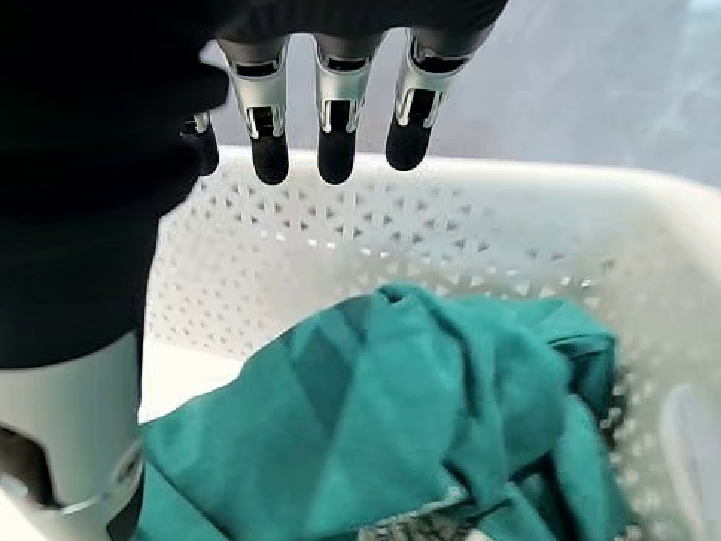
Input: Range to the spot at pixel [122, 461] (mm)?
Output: Its depth is about 73 mm.
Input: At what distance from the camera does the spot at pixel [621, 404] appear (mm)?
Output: Roughly 205 mm.
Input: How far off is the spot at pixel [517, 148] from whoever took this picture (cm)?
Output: The spot at pixel [517, 148] sits about 44 cm away.
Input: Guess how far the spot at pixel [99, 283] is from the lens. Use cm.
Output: 5 cm.
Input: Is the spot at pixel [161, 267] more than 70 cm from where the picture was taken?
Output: No
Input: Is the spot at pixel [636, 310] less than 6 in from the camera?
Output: No
